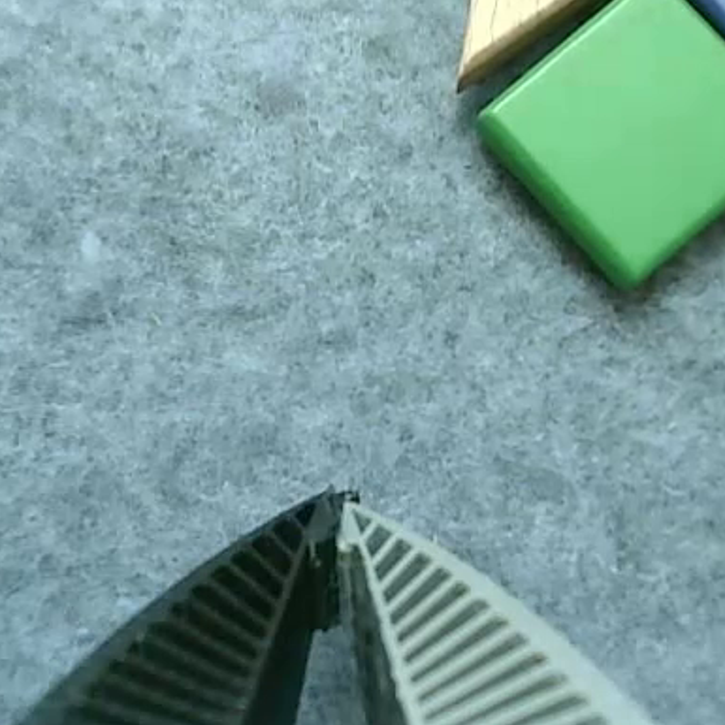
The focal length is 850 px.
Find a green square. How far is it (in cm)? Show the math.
Pixel: (637, 132)
Edge pixels: (564, 45), (717, 213)
Size in the image = sqrt((717 - 564)^2 + (213 - 45)^2) = 227 px
True size ≈ 3.4 cm
Depth = focal length * true size / size in the image = 850 * 3.4 / 227 = 12.7 cm
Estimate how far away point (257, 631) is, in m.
0.10
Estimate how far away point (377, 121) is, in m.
0.14
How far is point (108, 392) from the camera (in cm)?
13.7
